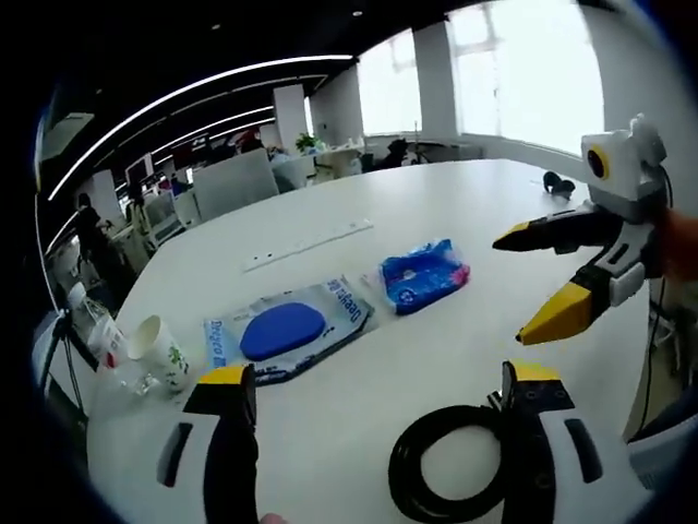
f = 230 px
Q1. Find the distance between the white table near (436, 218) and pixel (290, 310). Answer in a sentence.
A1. The Euclidean distance from the white table near (436, 218) to pixel (290, 310) measures 384 mm.

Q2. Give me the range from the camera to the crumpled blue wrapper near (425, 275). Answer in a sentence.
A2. From where the picture was taken, the crumpled blue wrapper near (425, 275) is about 316 mm away.

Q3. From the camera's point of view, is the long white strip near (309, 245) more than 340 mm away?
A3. Yes.

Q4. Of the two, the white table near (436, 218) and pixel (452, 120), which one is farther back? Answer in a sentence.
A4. Comparing how far the white table near (436, 218) and pixel (452, 120) are from the camera, the farther is pixel (452, 120).

